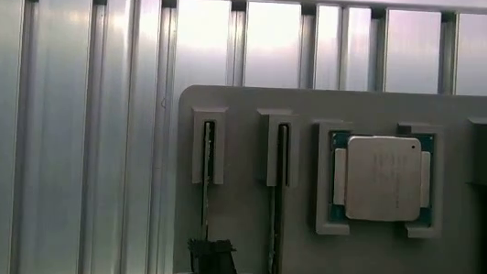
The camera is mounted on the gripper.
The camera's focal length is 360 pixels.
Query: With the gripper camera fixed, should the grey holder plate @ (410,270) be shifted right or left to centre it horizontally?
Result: Left.
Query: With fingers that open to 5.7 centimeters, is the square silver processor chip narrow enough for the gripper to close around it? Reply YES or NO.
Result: YES.
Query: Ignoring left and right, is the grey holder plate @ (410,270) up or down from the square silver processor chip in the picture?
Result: Down.
